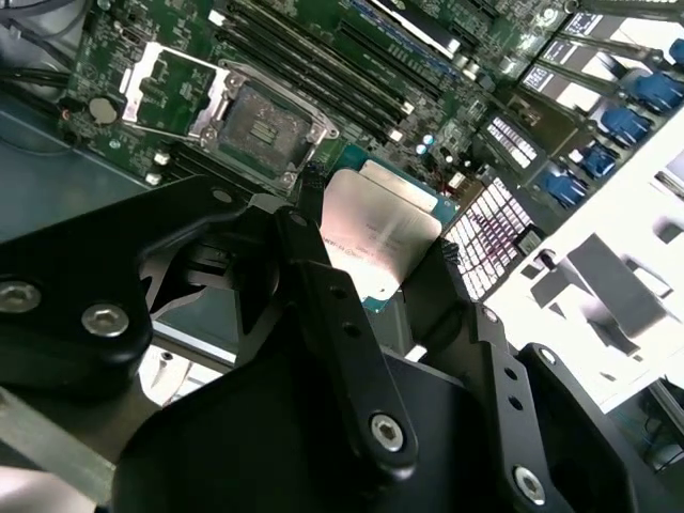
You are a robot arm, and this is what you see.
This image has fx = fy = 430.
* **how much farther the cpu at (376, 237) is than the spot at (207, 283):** 1.6in
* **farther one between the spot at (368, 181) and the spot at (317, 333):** the spot at (368, 181)
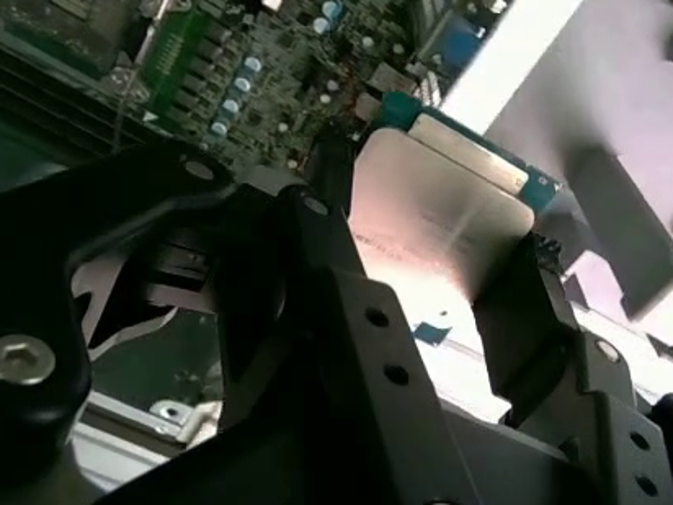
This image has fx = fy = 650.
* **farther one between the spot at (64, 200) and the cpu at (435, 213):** the cpu at (435, 213)
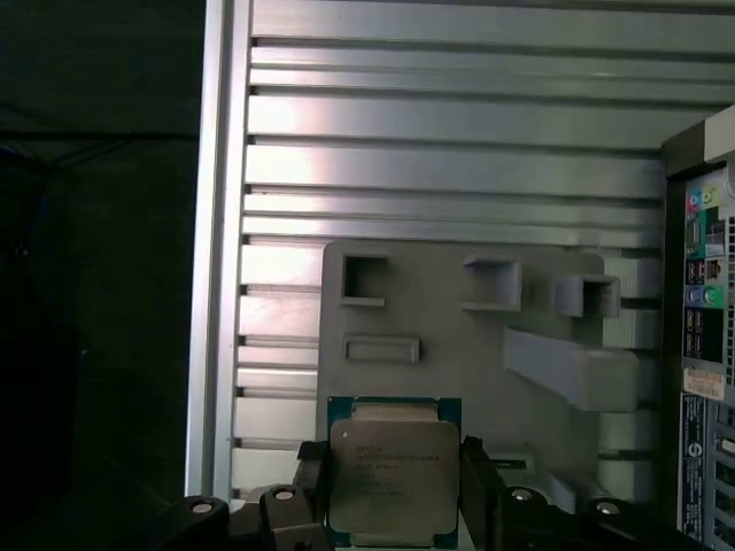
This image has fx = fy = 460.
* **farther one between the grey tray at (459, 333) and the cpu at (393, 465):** the grey tray
